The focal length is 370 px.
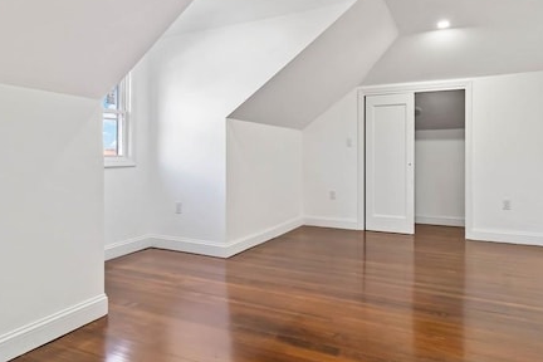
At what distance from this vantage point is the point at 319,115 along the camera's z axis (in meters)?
5.09

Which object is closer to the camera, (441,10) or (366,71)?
(441,10)

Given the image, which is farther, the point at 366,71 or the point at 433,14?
the point at 366,71

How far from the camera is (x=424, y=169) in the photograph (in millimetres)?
5459

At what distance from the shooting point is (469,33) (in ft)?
12.0

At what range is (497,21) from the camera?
11.2ft

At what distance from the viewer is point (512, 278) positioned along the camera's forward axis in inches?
118

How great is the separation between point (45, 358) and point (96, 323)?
0.38 metres

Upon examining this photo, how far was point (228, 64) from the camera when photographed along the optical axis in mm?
3449

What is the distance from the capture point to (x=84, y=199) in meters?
2.14

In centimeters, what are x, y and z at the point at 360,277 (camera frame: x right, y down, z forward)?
(71, 77, 303)

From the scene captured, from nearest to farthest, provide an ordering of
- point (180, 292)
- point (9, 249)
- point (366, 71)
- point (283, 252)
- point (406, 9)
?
point (9, 249)
point (180, 292)
point (406, 9)
point (283, 252)
point (366, 71)

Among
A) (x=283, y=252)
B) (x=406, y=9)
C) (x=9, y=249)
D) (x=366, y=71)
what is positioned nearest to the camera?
(x=9, y=249)

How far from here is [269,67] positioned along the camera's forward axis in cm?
327

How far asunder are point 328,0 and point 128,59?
5.60 feet

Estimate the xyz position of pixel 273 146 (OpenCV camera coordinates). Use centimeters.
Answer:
(2, -42, 445)

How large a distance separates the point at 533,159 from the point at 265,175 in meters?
2.93

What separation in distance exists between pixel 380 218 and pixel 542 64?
2434 millimetres

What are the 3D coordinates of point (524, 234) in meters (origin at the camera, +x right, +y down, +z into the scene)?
(2.77, 0.58, 4.13)

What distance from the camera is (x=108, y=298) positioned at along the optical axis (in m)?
2.54

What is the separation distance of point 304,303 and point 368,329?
50 centimetres

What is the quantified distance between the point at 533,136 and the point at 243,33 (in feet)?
10.8

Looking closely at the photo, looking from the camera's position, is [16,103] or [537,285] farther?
[537,285]
